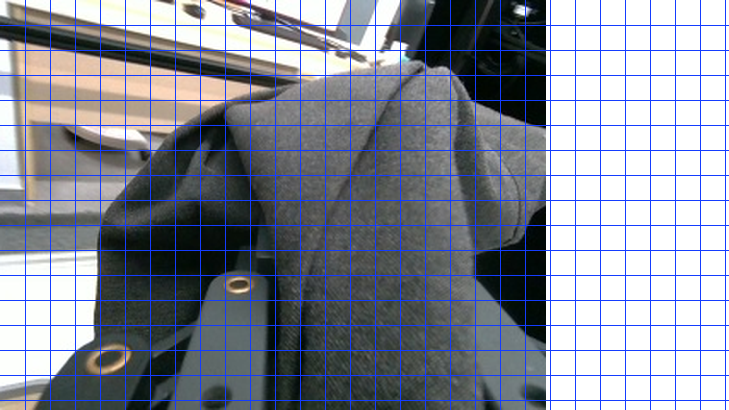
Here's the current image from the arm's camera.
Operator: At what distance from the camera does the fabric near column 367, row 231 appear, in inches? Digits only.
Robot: 2.9
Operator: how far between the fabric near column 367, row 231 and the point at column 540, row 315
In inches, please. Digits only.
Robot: 57.8
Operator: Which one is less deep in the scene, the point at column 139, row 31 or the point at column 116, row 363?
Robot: point at column 116, row 363
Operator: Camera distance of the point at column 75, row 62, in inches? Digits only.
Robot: 46.6
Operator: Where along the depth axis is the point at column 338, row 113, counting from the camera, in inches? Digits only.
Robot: 3.6
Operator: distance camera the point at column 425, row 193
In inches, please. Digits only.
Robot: 2.8
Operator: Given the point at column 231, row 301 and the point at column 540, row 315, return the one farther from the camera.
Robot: point at column 540, row 315
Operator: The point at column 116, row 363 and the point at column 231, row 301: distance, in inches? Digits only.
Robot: 0.9
